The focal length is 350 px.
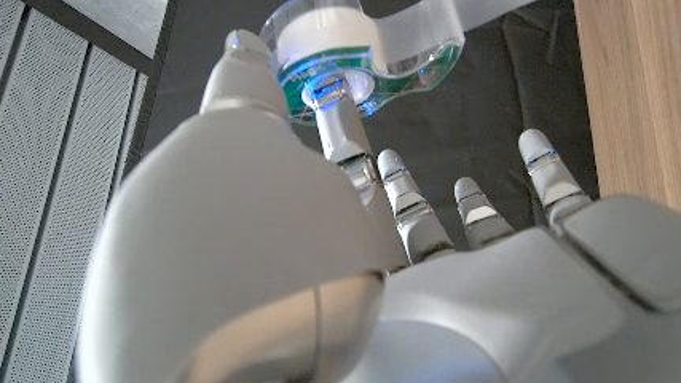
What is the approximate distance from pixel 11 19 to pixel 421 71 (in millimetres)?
1517

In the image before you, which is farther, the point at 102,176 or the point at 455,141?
the point at 102,176

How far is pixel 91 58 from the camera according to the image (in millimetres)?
1355

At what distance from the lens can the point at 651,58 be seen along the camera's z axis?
11.27 inches

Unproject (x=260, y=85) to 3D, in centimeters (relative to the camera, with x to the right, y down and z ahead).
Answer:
(-2.1, -2.7, 9.9)

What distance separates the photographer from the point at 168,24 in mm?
884

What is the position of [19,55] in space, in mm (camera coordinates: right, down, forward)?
(-964, -389, 1197)

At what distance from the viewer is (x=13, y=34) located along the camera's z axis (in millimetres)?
1184

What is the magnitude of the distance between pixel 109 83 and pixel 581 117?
1527 mm

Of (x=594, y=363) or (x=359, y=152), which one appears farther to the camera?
(x=359, y=152)

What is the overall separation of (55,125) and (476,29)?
1337mm

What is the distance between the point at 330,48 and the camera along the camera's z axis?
12.4 cm

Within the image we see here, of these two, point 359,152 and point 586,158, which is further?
point 586,158

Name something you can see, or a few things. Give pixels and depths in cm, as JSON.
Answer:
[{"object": "tape dispenser", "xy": [361, 47], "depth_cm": 12.5}]

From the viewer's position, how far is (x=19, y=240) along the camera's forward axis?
119.2 cm

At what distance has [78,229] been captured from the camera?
4.287ft

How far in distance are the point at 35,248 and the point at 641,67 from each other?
1540mm

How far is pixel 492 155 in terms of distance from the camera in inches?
21.11
